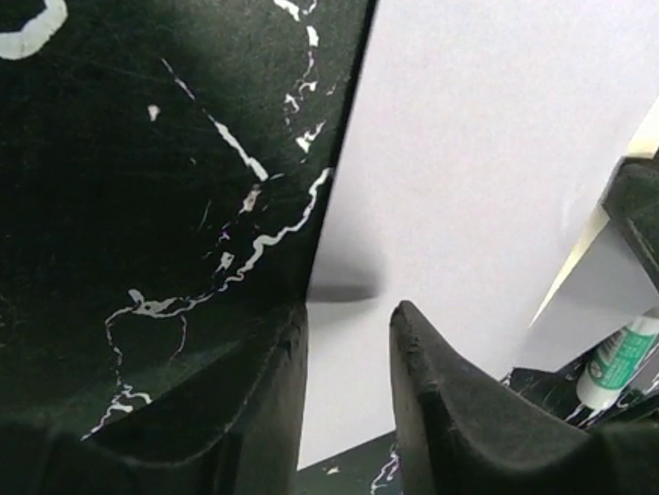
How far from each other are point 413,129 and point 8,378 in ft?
0.287

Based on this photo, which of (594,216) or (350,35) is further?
(594,216)

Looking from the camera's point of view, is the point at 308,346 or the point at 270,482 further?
the point at 308,346

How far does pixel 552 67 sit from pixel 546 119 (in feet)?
0.049

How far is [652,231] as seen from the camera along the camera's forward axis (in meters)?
0.172

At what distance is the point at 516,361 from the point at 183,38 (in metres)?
0.189

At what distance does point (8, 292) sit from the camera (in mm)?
105

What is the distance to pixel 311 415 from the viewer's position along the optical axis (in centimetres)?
18.7

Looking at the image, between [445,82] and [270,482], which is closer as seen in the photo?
[270,482]

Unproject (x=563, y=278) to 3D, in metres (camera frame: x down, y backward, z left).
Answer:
(0.010, -0.209, -0.076)

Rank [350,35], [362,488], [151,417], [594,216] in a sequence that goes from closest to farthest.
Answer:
[151,417], [350,35], [594,216], [362,488]

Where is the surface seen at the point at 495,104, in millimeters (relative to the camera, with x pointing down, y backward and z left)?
(-29, -132, -34)

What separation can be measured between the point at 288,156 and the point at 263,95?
15mm

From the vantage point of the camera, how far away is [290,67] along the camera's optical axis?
0.336 feet

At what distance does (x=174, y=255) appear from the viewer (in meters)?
0.119

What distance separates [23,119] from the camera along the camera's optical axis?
86mm

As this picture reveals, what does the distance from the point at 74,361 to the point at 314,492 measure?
0.141 metres

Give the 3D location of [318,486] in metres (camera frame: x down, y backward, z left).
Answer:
(0.087, -0.240, 0.003)

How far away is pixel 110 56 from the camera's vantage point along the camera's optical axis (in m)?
0.086

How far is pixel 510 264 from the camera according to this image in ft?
0.605

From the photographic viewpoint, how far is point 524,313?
0.698 ft

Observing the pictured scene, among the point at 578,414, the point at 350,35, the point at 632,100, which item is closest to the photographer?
the point at 350,35

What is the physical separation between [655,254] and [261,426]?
0.133 metres
